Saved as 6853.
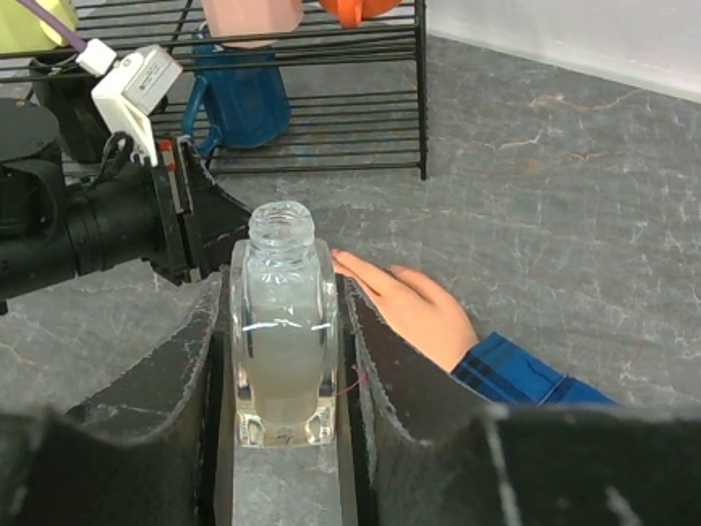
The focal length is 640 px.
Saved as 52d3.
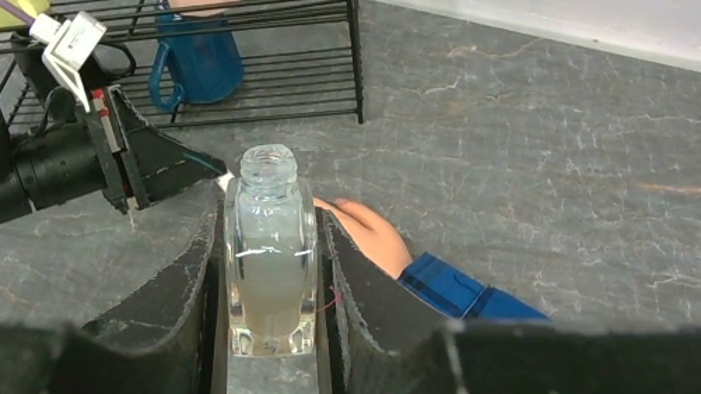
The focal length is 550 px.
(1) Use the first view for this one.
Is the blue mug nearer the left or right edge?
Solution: Left
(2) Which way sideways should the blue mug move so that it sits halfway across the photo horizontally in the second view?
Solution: Right
